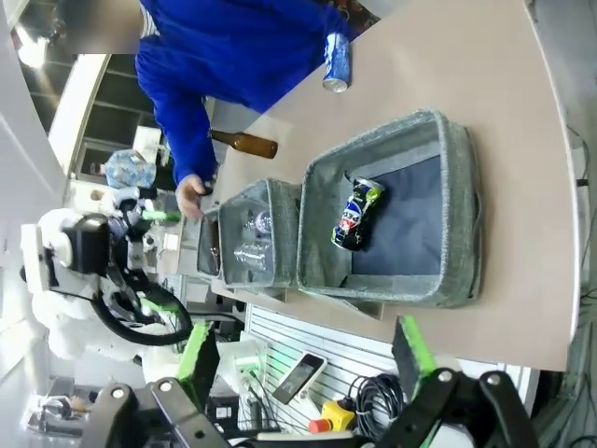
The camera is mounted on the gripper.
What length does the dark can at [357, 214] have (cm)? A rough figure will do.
11 cm
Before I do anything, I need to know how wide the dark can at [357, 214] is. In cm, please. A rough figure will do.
4 cm
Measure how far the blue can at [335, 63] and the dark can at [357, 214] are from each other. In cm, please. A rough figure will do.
34 cm
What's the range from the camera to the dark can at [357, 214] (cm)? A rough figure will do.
50 cm
